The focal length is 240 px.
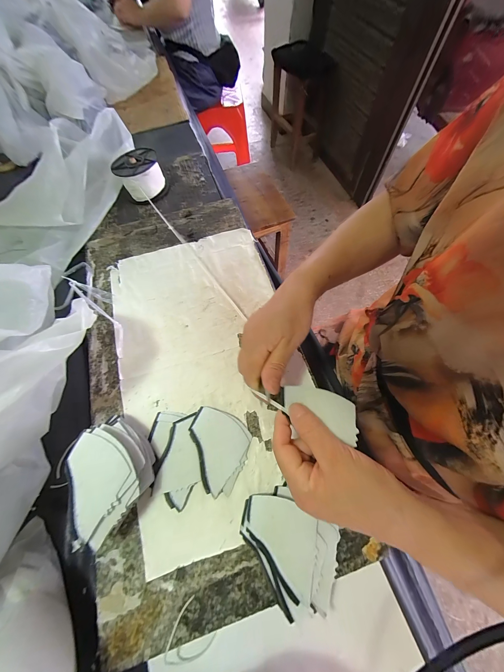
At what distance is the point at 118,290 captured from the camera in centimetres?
40.0

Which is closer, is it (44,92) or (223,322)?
(223,322)

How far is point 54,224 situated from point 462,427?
659 millimetres

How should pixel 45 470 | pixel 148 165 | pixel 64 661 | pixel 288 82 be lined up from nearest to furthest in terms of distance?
pixel 64 661 < pixel 45 470 < pixel 148 165 < pixel 288 82

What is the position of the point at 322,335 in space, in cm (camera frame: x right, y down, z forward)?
(14.2, -0.2, 48.4)

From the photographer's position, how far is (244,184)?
0.887 m

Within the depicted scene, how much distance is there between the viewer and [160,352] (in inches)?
13.87

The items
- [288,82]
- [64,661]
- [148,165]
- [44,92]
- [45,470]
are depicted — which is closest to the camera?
[64,661]

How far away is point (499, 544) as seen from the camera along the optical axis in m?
0.180

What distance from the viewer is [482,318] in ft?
0.630

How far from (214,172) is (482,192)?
1.741 ft

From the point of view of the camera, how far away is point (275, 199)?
0.856m

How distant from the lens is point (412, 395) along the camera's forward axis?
0.881 ft

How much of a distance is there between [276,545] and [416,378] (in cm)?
23.1

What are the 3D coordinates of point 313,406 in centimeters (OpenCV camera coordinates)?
(6.3, 7.3, 24.9)

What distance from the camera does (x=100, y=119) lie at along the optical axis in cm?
46.7

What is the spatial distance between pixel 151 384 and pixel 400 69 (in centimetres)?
175.0

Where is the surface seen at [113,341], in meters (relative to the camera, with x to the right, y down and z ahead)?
(-0.209, 0.009, 0.364)

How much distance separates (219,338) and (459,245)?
0.286 m

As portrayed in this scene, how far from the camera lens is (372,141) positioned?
4.413 ft

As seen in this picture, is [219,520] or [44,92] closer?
[219,520]

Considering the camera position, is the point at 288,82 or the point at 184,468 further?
the point at 288,82

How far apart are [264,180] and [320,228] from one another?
702mm
